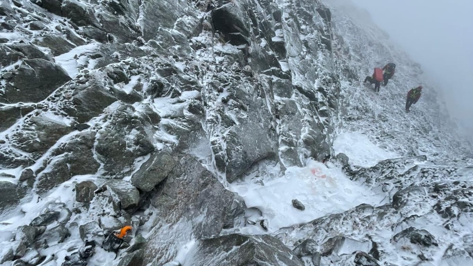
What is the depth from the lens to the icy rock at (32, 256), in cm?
349.2
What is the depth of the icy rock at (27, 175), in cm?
432.0
